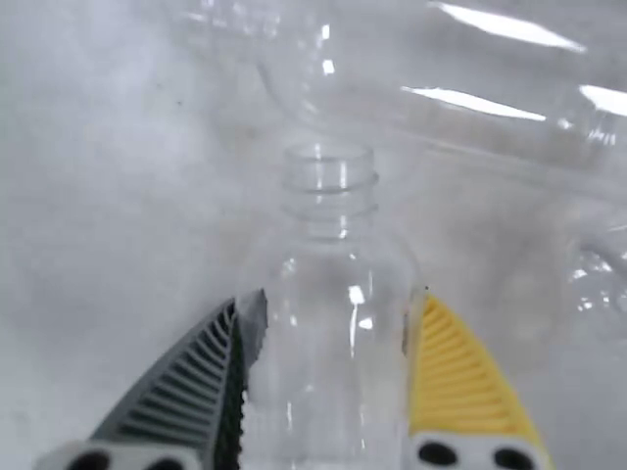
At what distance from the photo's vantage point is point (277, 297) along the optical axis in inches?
5.41

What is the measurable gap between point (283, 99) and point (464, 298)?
0.261 feet

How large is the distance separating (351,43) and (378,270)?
0.065 m

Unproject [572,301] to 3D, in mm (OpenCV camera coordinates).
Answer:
(79, 20, 135)

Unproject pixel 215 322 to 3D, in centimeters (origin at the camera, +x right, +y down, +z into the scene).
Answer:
(-2.8, 2.4, 12.2)

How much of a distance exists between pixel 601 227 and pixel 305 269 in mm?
88

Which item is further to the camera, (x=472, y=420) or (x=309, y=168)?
(x=309, y=168)

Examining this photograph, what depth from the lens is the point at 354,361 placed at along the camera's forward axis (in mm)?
141

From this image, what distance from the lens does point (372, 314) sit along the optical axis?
139 millimetres

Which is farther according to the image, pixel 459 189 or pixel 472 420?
pixel 459 189

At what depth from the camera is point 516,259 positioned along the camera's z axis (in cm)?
13.2

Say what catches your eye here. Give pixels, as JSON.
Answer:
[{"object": "clear bottle", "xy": [329, 323]}]

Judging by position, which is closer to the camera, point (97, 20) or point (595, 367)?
point (97, 20)

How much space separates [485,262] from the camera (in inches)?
5.21

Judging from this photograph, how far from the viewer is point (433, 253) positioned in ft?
0.431

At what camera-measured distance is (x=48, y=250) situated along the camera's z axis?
0.130 meters

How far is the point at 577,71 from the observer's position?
0.392ft

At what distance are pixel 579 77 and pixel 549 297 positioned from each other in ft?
0.208
